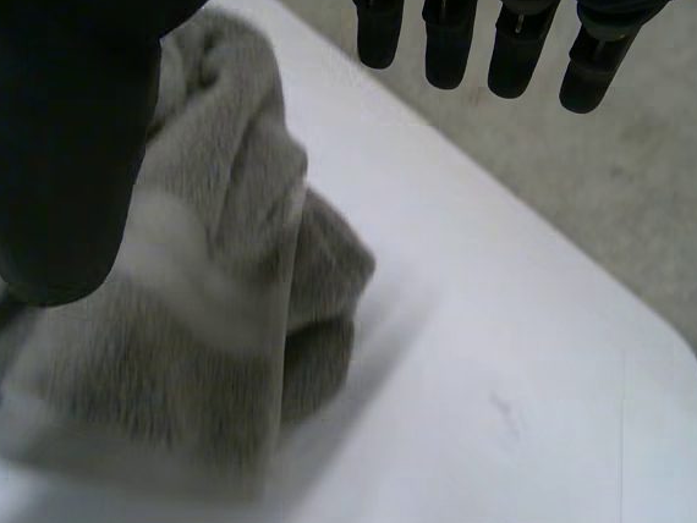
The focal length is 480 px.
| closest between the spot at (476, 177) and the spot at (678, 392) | The spot at (678, 392). |
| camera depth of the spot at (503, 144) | 26 inches. |
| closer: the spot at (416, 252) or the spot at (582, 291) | The spot at (416, 252). |
